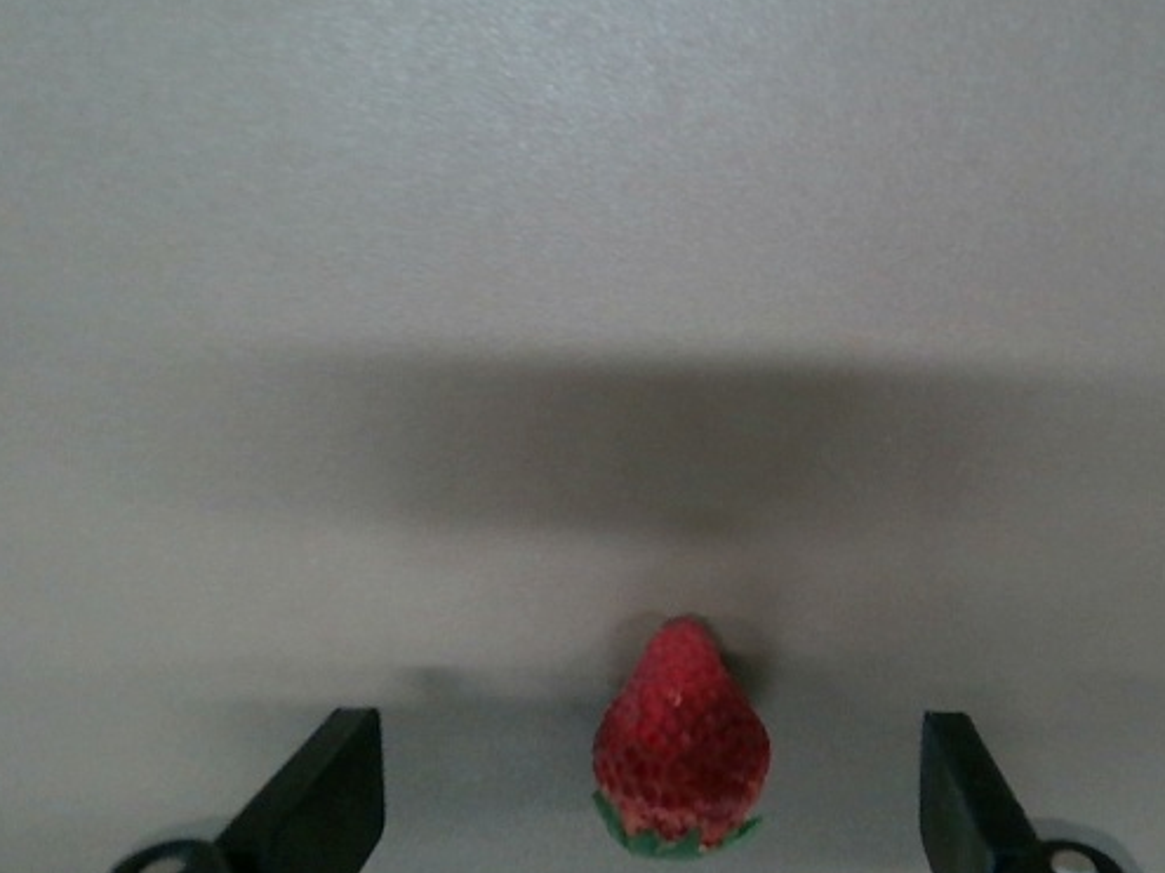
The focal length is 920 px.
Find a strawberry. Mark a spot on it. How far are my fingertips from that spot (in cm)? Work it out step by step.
Where the fingertips would meet: pixel (653, 731), depth ≈ 16.4 cm
Strawberry: pixel (681, 742), depth ≈ 15.3 cm
Forward = object depth − fingertip depth = 15.3 − 16.4 = -1.1 cm
Right of the fingertips ≈ 0.5 cm
Down from the fingertips ≈ -0.2 cm
Distance = √(forward² + right² + down²) = √((-1.1)² + 0.5² + (-0.2)²) = 1.2 cm
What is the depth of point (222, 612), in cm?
16.5
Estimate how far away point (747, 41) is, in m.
0.15
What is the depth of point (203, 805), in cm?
17.1
